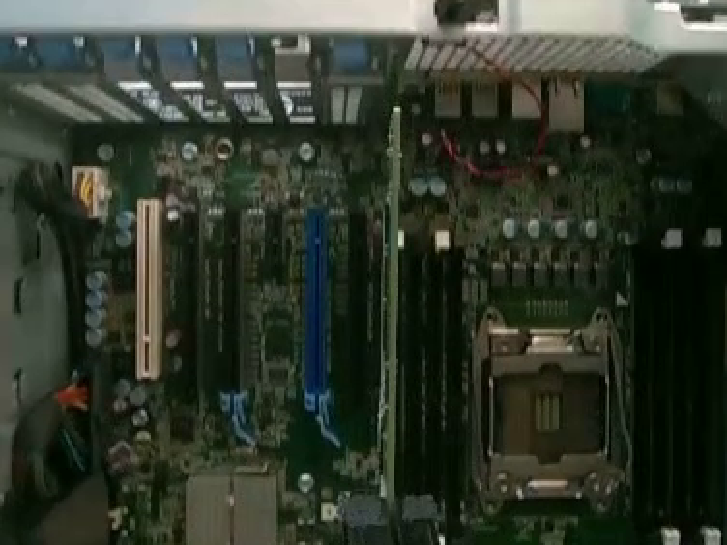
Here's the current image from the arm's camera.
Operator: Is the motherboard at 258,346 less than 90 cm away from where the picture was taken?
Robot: Yes
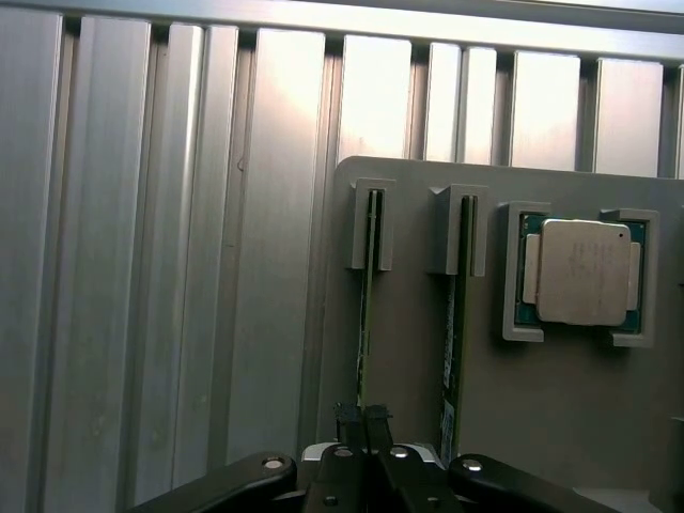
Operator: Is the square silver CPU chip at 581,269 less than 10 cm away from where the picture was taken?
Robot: No
